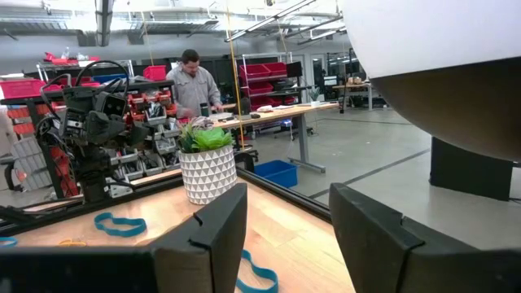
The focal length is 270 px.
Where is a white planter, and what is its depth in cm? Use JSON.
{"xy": [208, 166], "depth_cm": 58.7}
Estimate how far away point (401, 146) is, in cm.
355.1
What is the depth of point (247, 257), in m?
0.406
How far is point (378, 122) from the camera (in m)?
5.112
